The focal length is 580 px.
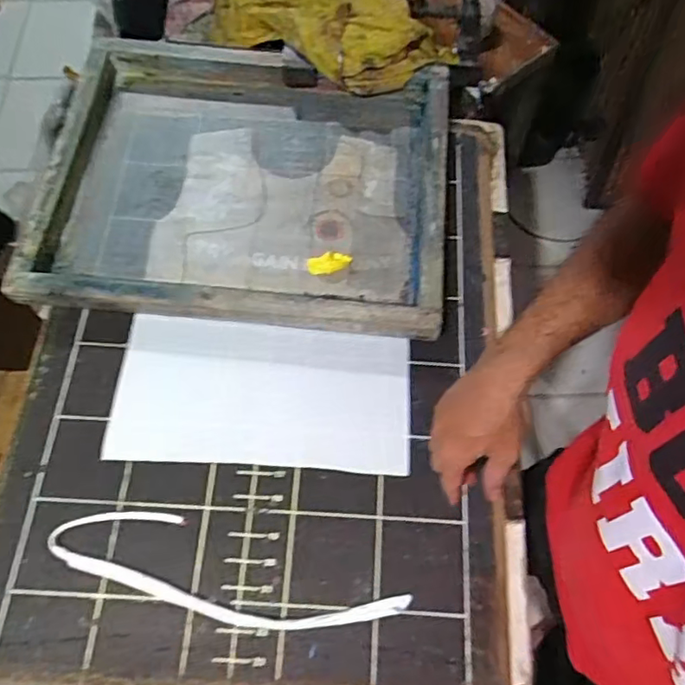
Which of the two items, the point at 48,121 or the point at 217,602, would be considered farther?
the point at 48,121

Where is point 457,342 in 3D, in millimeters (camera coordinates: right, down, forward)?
(155, 1, 769)

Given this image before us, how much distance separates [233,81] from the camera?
927 millimetres

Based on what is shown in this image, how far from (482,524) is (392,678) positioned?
0.192 m

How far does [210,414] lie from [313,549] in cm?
20.9

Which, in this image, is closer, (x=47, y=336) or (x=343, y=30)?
(x=47, y=336)

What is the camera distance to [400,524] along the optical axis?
0.664 metres

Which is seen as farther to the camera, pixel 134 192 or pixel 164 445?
pixel 134 192

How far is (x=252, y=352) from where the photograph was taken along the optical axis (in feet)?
2.487

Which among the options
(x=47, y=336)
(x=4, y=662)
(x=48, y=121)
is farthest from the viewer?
(x=48, y=121)

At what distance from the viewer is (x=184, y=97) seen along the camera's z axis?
92.7 centimetres

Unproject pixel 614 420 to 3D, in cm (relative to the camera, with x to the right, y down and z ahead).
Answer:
(16.7, 4.8, 34.8)

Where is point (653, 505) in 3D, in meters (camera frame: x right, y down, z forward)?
(0.172, 0.090, 0.312)

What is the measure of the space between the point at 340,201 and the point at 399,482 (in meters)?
0.421

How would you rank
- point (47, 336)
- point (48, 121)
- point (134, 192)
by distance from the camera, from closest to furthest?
1. point (47, 336)
2. point (134, 192)
3. point (48, 121)

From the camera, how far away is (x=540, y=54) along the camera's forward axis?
1265 millimetres

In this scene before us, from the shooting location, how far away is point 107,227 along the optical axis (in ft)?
2.719

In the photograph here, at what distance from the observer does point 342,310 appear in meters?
0.737

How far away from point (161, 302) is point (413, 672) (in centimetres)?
52.3

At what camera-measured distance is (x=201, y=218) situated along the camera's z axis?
837mm

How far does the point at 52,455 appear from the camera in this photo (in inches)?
27.30

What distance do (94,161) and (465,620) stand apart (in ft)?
2.637

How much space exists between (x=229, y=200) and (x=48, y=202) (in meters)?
0.245
